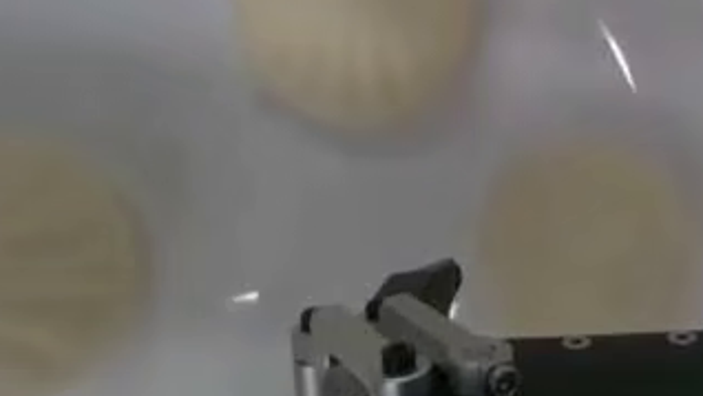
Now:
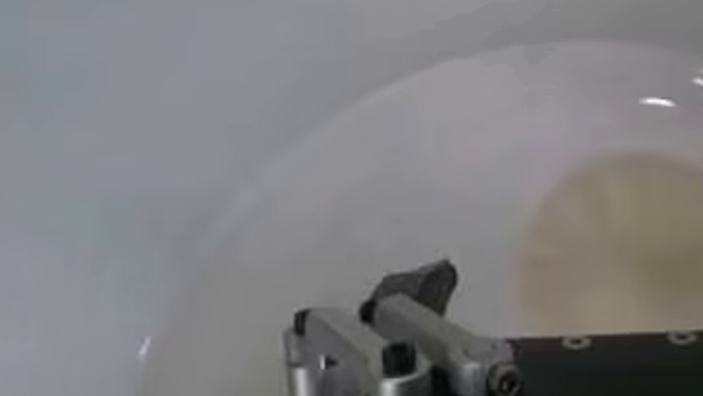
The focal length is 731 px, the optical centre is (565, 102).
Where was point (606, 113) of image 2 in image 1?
out of view
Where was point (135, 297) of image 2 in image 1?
out of view
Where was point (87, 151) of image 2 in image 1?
out of view
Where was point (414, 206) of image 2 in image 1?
out of view
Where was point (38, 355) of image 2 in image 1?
out of view
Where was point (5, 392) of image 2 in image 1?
out of view
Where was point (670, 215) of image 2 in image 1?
out of view
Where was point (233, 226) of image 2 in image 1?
out of view
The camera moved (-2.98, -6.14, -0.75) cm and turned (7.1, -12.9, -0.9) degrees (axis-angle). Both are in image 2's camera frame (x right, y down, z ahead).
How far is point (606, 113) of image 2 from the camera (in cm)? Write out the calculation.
Match in image 1: out of view, so can't triangulate
Depth ≈ 27.4 cm
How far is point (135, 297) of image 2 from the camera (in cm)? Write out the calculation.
Match in image 1: out of view, so can't triangulate
Depth ≈ 25.8 cm
